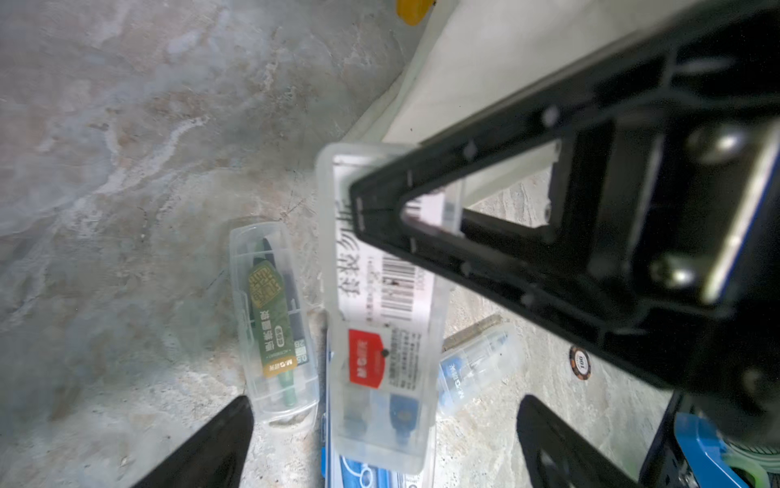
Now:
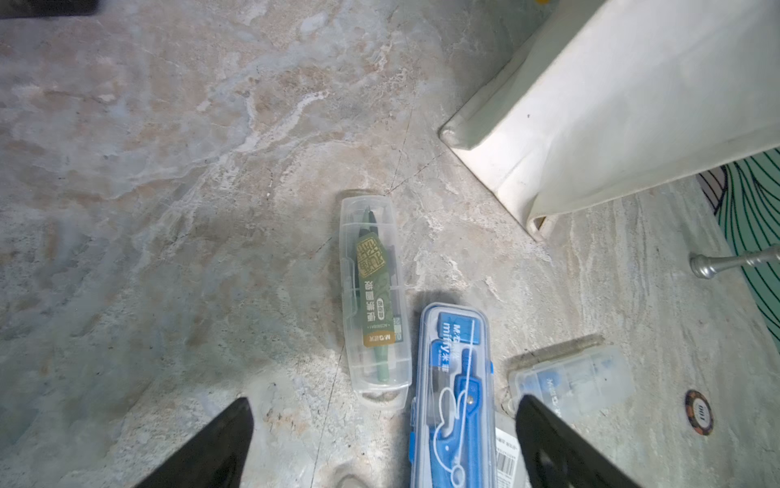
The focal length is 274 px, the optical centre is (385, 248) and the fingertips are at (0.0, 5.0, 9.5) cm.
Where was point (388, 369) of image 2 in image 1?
[295, 392]
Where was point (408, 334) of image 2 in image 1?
[313, 354]
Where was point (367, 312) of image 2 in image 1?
[265, 342]
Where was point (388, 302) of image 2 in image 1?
[287, 327]
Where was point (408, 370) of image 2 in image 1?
[316, 389]
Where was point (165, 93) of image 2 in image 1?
out of view
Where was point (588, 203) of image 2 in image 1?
[478, 199]
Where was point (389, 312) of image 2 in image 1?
[289, 337]
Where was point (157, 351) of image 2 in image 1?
[9, 436]
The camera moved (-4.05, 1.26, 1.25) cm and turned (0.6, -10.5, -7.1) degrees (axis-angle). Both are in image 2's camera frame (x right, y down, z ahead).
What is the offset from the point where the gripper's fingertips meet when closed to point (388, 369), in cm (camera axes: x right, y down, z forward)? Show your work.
Same point in image 1: (295, 392)
Lens distortion: small
Corrected for the turn = (295, 392) rotated by (-0.6, 10.5, 7.1) degrees = (331, 380)
Parallax in x = 331 - 388 = -57 px
Pixels from centre = 331 - 385 = -54 px
Depth = (focal length * move right - pixels from centre * move ahead) / parallax = (274 * (-4.05) - (-54) * 1.25) / (-57) = (-1109.7 - (-67.5)) / (-57) = -1042.2 / (-57) = 18.3 cm
Right of the camera: about 0.2 cm
Down from the camera: about 7.5 cm
Offset = (right, down, depth) - fingertips = (0.2, 7.5, 18.3) - (0.0, 5.0, 9.5) = (0.2, 2.5, 8.8) cm
Would the fingertips close on that exact spot? no
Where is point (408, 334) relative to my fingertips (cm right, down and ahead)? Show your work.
Same point in image 1: (313, 354)
Lens distortion: small
Corrected for the turn = (313, 354) rotated by (-0.6, 10.5, 7.1) degrees = (352, 347)
Parallax in x = 352 - 408 = -56 px
Pixels from centre = 352 - 385 = -33 px
Depth = (focal length * move right - pixels from centre * move ahead) / parallax = (274 * (-4.05) - (-33) * 1.25) / (-56) = (-1109.7 - (-41.25)) / (-56) = -1068.45 / (-56) = 19.1 cm
Right of the camera: about 1.6 cm
Down from the camera: about 5.6 cm
Offset = (right, down, depth) - fingertips = (1.6, 5.6, 19.1) - (0.0, 5.0, 9.5) = (1.6, 0.6, 9.6) cm
Would the fingertips close on that exact spot? no
